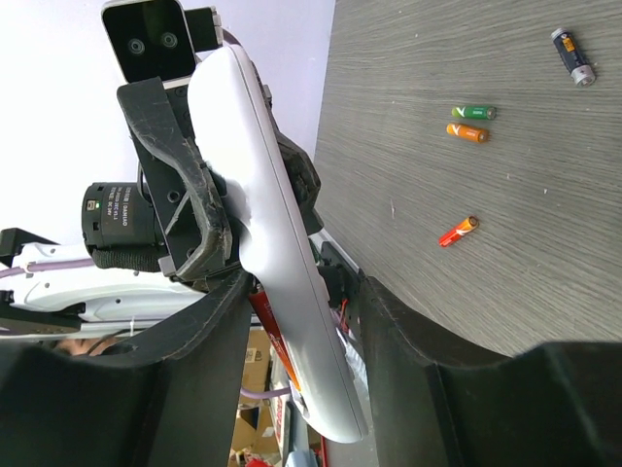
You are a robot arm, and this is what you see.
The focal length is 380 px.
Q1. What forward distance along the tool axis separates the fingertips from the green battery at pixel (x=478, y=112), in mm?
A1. 182 millimeters.

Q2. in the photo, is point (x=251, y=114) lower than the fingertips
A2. No.

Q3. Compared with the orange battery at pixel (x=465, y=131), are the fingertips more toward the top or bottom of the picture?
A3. Bottom.

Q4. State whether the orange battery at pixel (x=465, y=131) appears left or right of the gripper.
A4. Right.

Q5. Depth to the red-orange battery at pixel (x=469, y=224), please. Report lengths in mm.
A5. 304 millimeters.

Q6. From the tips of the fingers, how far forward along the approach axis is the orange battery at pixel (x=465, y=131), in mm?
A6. 181 millimeters.

